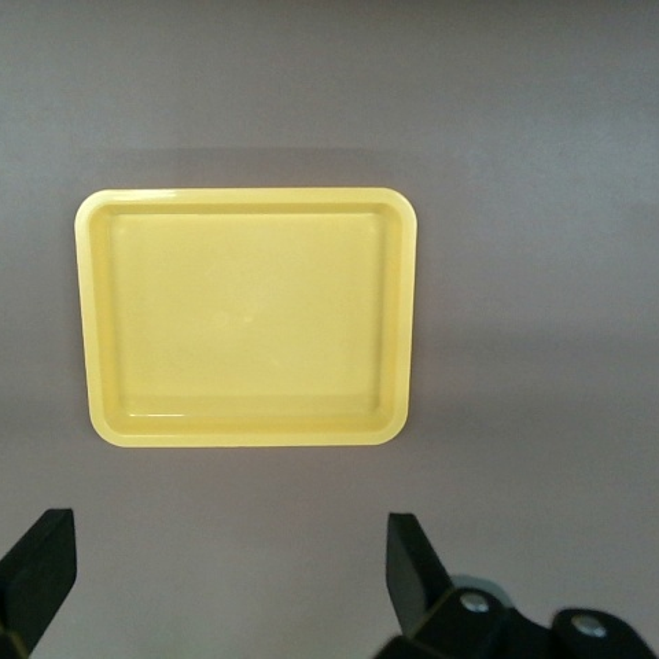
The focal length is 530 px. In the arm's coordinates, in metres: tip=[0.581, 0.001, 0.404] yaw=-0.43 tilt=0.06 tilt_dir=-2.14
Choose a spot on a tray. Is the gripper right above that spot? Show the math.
Tray: at (246, 312)
Where the gripper would land: (261, 321)
Error right in the picture ≈ -0.015 m
Error up in the picture ≈ 0.009 m
Picture right, in the arm's axes = (cos(yaw), sin(yaw)) = (cos(-0.43), sin(-0.43)) = (0.909, -0.417)
Picture up, in the arm's axes = (-sin(yaw), cos(yaw)) = (0.417, 0.909)
Move = error right × picture right + error up × picture up = -0.015 × (0.909, -0.417) + 0.009 × (0.417, 0.909) = (-0.010, 0.014) m
Target = tip + move = (0.581, 0.001) + (-0.010, 0.014) = (0.571, 0.015) m
Length of the move = √((-0.010)² + 0.014²) = 0.017 m
Lined up (within 0.02 m)? 0.017 < 0.02, so yes
